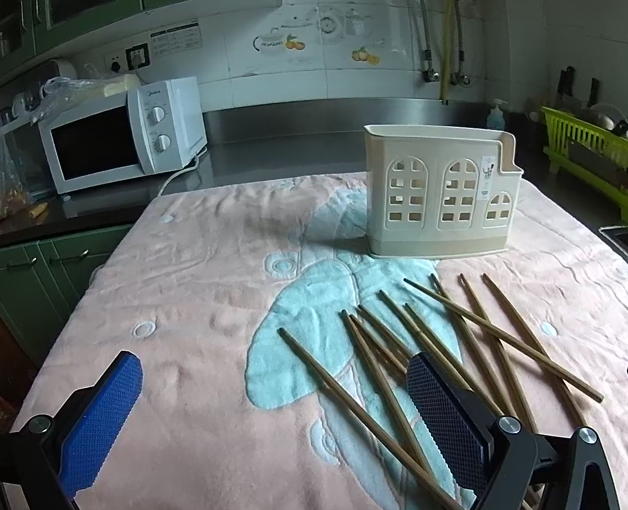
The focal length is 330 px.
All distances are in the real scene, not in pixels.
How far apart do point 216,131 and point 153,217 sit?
0.653 meters

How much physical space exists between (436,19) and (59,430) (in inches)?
53.26

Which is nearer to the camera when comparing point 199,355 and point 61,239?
point 199,355

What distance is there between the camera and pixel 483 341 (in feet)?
0.856

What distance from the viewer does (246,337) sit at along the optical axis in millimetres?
278

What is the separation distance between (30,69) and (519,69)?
1.716 metres

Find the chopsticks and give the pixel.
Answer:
(402,370)

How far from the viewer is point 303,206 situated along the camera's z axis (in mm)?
512

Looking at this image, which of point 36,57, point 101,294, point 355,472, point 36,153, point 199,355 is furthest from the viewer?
point 36,153

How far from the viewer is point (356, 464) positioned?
0.180 metres

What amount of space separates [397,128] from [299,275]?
0.665ft

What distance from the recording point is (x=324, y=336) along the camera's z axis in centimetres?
28.0

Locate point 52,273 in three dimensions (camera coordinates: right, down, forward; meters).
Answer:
(-0.702, 0.046, 0.680)

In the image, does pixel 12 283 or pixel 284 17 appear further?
pixel 284 17

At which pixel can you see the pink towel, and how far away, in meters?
(191, 334), 0.282 meters

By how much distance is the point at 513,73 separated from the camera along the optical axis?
889mm

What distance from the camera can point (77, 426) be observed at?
0.057m

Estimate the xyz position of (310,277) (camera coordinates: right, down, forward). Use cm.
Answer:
(-0.3, 2.4, 35.3)

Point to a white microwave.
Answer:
(128, 134)

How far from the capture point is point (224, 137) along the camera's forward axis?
41.98 inches
